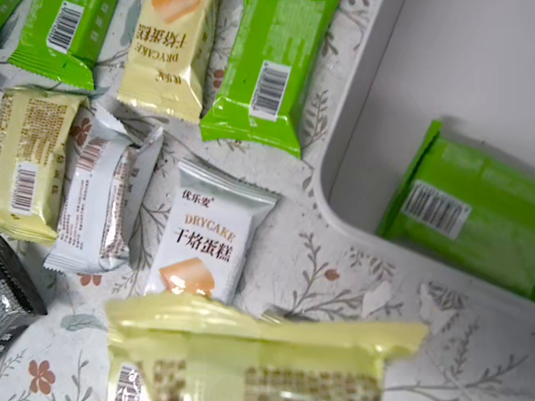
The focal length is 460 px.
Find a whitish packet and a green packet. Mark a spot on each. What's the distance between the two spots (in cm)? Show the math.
Whitish packet: at (113, 166), depth ~ 22.7 cm
Green packet: at (472, 208), depth ~ 19.0 cm
Offset in the image plane ~ 16.2 cm
Depth offset = 22.7 - 19.0 = 3.7 cm
Straight-line distance = sqrt(offset in the image plane**2 + depth offset**2) = sqrt(16.2**2 + 3.7**2) = 16.6 cm
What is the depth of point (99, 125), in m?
0.250
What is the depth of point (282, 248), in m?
0.231
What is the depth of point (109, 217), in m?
0.229
